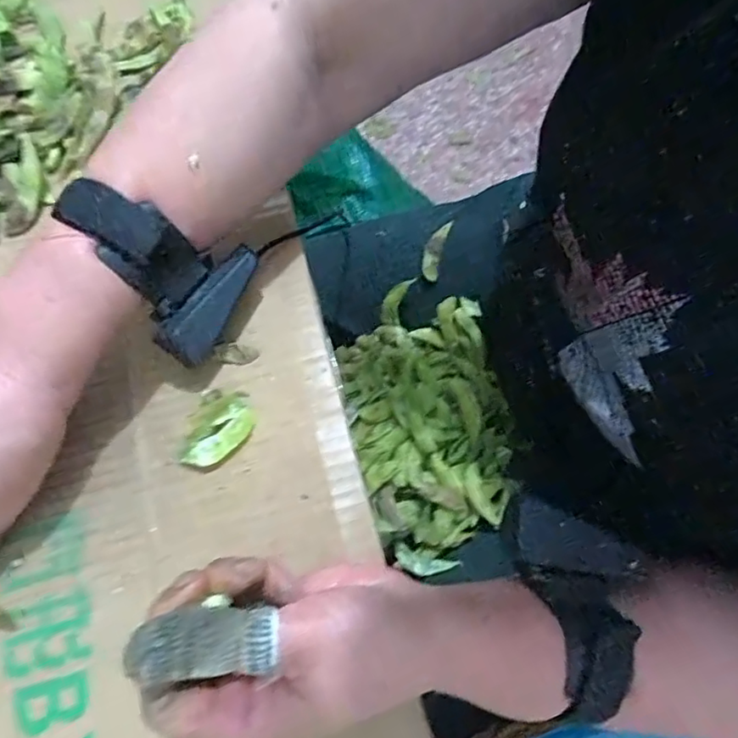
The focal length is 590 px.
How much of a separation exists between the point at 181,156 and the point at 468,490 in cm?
34.9

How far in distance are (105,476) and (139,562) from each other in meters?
0.05

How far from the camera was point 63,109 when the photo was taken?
386 millimetres

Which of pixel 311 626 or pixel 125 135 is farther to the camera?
pixel 125 135

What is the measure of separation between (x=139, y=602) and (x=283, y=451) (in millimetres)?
105

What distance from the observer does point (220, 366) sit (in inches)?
13.45

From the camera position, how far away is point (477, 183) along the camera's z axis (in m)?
1.24

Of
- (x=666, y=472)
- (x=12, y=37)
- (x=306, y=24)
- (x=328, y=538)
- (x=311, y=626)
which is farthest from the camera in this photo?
(x=12, y=37)

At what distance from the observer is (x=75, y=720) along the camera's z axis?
0.28 metres

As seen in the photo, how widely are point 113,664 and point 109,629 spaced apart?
0.64 inches

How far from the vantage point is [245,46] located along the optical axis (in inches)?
10.84

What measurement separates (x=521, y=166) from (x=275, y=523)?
3.667ft

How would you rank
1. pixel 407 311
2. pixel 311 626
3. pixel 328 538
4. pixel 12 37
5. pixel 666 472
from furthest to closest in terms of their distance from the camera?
1. pixel 407 311
2. pixel 12 37
3. pixel 666 472
4. pixel 328 538
5. pixel 311 626

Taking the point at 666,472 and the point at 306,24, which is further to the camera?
the point at 666,472

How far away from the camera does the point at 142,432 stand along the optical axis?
13.01 inches

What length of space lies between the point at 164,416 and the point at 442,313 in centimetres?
30.5

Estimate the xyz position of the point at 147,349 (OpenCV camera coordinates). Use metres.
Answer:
(-0.129, -0.012, 0.340)

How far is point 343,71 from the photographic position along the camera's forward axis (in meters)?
0.29

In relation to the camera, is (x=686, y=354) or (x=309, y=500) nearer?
(x=309, y=500)

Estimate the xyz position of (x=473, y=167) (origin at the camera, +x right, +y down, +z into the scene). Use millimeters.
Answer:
(220, -423, 1227)

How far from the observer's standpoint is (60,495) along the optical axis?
0.32 meters

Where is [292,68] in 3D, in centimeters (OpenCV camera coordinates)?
(-3.7, -14.4, 28.0)

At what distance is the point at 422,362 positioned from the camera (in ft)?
1.76
